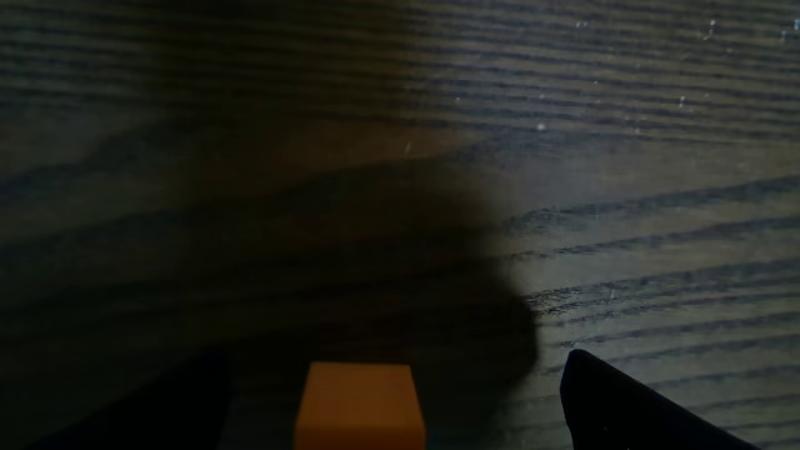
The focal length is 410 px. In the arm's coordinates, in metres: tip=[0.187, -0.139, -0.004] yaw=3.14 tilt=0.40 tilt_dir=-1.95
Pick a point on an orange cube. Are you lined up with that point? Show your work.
Orange cube: pixel (359, 403)
Where the gripper would land: (392, 376)
Offset right in the image ≈ -0.008 m
Offset up in the image ≈ 0.000 m
Image right, in the arm's axes = (cos(yaw), sin(yaw)) = (cos(3.14), sin(3.14)) = (-1.000, 0.002)
Image up, in the arm's axes = (-sin(yaw), cos(yaw)) = (-0.002, -1.000)
Move = offset right × image right + offset up × image up = -0.008 × (-1.000, 0.002) + 0.000 × (-0.002, -1.000) = (0.008, 0.000) m
New position = tip + move = (0.187, -0.139) + (0.008, 0.000) = (0.195, -0.139) m
Length of the move = √(0.008² + 0.000²) = 0.008 m
Lined up (within 0.02 m)? 0.008 < 0.02, so yes
